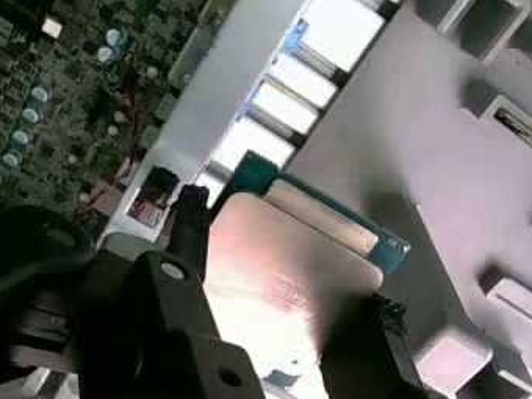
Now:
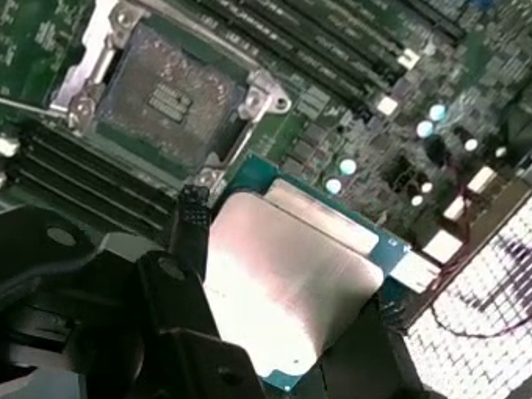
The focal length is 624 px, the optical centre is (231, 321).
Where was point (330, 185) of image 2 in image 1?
[26, 114]
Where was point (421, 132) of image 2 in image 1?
[102, 58]
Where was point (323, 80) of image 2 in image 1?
[2, 5]
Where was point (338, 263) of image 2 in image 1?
moved
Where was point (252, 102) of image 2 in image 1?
out of view
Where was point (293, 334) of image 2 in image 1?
moved
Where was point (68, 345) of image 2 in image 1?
on the gripper
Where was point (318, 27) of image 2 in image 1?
out of view
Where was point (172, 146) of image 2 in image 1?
out of view
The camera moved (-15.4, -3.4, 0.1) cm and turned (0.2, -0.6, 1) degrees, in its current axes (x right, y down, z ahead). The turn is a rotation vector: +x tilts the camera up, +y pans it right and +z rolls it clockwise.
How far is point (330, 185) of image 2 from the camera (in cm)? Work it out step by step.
Same point in image 1: (26, 114)
Lens distortion: small
Without the rotation = (26, 114) rotated by (-0.2, 0.6, -1) degrees = (30, 121)
Shift in x = 30 - 330 = -300 px
Pixels from centre = 30 - 231 = -201 px
Depth = (focal length · move right - pixels from centre · move ahead) / shift = (624 · (-15.4) - (-201) · 0.1) / (-300) = (-9609.6 - (-20.1)) / (-300) = -9589.5 / (-300) = 32.0 cm
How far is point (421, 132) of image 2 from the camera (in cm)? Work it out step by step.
Same point in image 1: (102, 58)
Lens distortion: small
Without the rotation = (102, 58) rotated by (-0.2, 0.6, -1) degrees = (104, 63)
Shift in x = 104 - 421 = -317 px
Pixels from centre = 104 - 231 = -127 px
Depth = (focal length · move right - pixels from centre · move ahead) / shift = (624 · (-15.4) - (-127) · 0.1) / (-317) = (-9609.6 - (-12.7)) / (-317) = -9596.9 / (-317) = 30.3 cm
